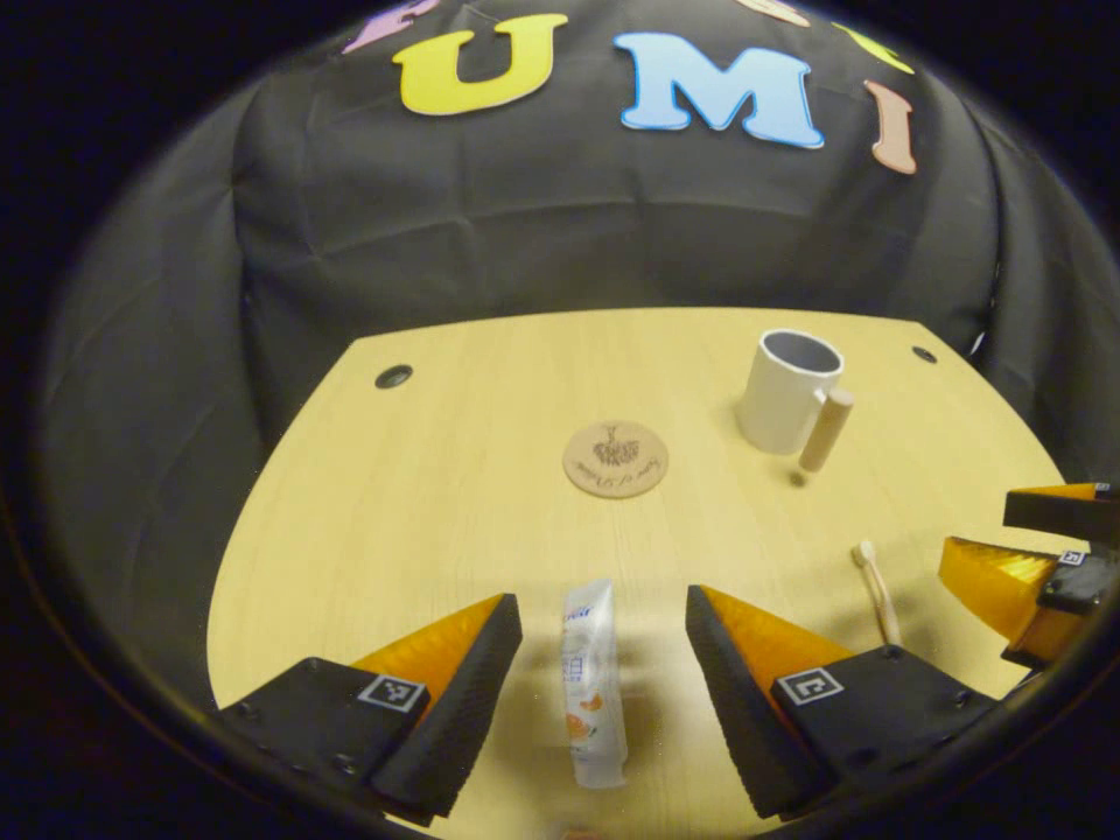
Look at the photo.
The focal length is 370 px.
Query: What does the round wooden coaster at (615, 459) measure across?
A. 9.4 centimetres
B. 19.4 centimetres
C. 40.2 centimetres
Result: A. 9.4 centimetres
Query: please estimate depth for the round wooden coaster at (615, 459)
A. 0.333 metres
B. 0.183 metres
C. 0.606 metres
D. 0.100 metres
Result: A. 0.333 metres
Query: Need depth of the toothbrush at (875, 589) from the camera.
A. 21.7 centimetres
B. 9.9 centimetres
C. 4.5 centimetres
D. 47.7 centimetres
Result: A. 21.7 centimetres
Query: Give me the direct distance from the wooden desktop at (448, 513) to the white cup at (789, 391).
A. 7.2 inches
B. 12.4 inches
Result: B. 12.4 inches
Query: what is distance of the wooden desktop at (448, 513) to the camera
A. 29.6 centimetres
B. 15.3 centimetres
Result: A. 29.6 centimetres
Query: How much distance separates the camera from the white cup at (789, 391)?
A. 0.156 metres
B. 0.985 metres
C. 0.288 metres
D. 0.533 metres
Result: C. 0.288 metres
